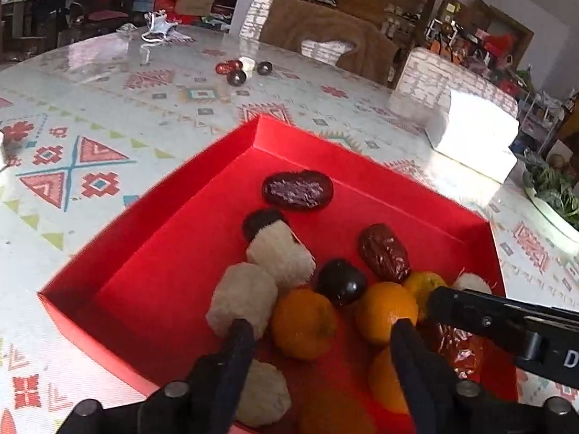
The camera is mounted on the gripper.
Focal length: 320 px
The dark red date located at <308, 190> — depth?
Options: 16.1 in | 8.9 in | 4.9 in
8.9 in
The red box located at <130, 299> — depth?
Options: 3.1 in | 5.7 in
5.7 in
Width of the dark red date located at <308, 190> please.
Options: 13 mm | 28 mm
28 mm
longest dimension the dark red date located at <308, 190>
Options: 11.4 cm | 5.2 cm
5.2 cm
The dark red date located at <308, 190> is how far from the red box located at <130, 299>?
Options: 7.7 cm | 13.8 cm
13.8 cm
